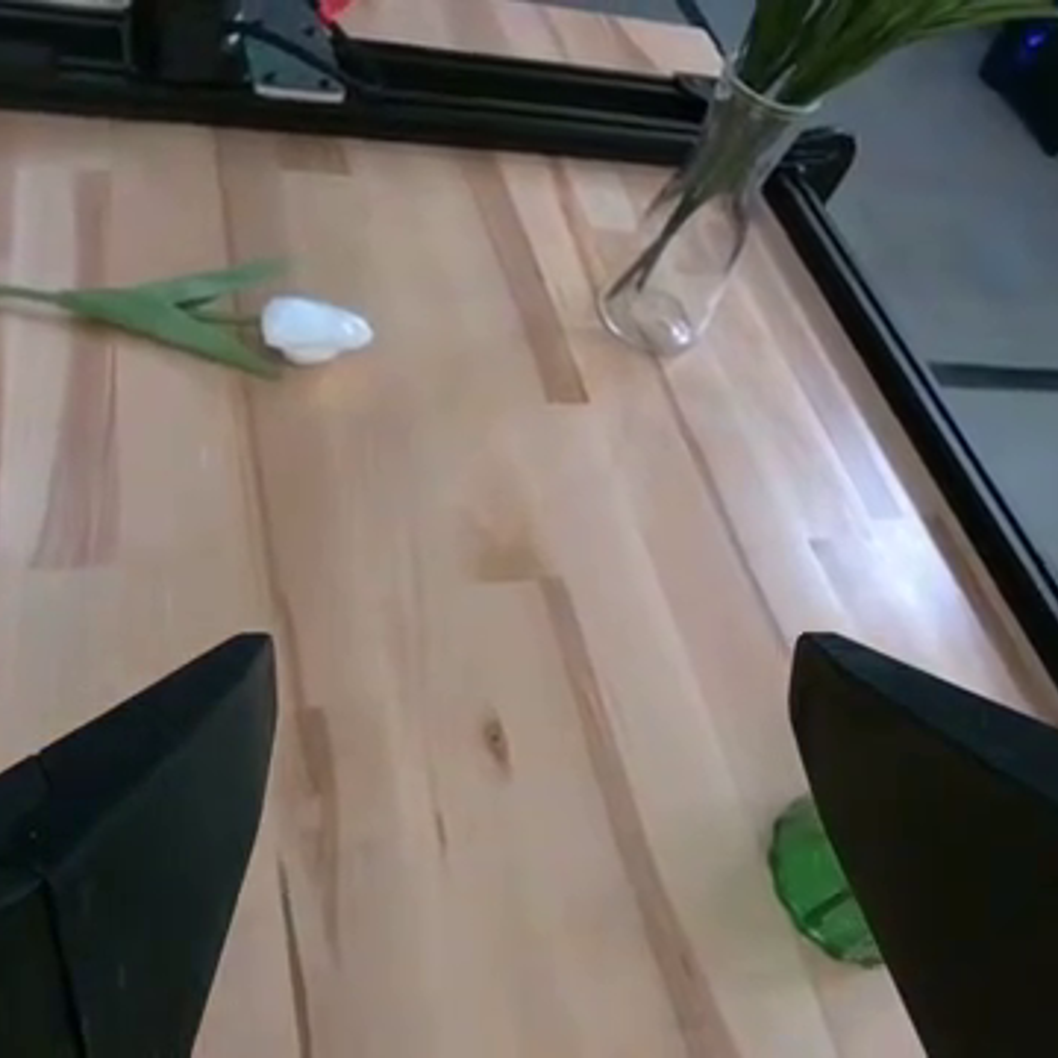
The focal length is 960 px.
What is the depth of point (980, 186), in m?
2.60
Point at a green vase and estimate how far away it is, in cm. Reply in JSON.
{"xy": [809, 880], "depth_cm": 33.6}
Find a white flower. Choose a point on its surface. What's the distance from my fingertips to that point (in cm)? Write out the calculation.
Where the fingertips would meet: pixel (559, 681), depth ≈ 10.9 cm
White flower: pixel (312, 333), depth ≈ 42.5 cm
Forward = object depth - fingertip depth = 42.5 - 10.9 = 31.6 cm
Right of the fingertips ≈ -7.9 cm
Down from the fingertips ≈ -10.1 cm
Distance = sqrt(forward^2 + right^2 + down^2) = sqrt(31.6^2 + (-7.9)^2 + (-10.1)^2) = 34.1 cm
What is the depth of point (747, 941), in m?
0.33
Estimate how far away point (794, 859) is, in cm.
34.3
